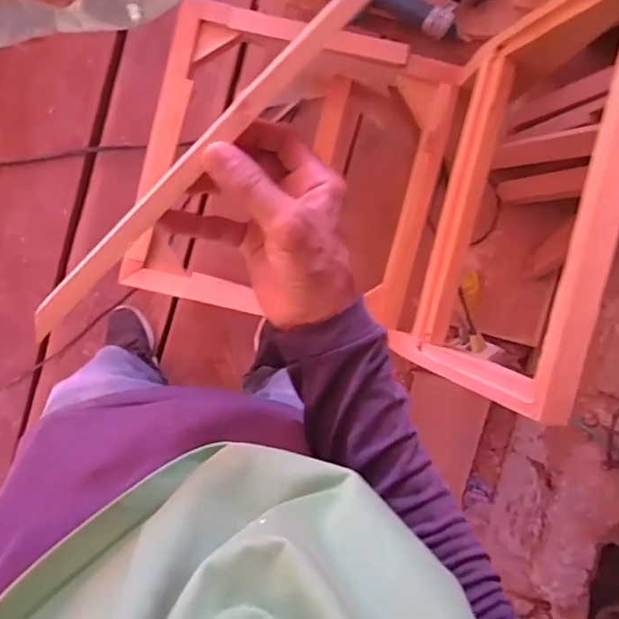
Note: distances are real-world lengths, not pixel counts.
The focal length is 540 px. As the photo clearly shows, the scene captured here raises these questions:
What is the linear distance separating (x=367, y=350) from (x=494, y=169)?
1028mm

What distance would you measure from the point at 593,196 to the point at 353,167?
2.739ft

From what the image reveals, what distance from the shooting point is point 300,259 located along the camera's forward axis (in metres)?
0.318

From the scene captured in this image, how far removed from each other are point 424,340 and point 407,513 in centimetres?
47.0

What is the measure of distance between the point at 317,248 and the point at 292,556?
6.84 inches

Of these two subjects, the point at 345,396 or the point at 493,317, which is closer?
the point at 345,396

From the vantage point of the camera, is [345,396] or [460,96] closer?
[345,396]

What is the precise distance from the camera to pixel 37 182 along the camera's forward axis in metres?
1.276

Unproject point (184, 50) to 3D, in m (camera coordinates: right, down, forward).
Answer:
(-0.204, -0.421, 0.877)

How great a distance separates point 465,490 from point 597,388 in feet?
1.407

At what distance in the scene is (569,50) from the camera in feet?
2.332

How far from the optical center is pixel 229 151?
322mm

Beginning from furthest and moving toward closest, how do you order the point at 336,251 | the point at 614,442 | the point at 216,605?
1. the point at 614,442
2. the point at 336,251
3. the point at 216,605

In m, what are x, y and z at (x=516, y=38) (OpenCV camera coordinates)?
(0.269, -0.351, 0.708)

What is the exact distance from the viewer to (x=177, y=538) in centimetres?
22.1

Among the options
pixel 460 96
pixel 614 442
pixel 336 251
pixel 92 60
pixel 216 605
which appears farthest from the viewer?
pixel 92 60

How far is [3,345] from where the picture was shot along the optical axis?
51.17 inches

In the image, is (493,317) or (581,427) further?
(493,317)

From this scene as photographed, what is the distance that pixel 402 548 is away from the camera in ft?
0.794

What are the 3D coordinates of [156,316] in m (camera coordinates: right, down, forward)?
(-0.378, 0.016, 1.334)

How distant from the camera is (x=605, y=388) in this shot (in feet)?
3.475

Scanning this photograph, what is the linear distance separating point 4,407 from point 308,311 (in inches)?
49.85

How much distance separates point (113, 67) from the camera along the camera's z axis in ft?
4.180
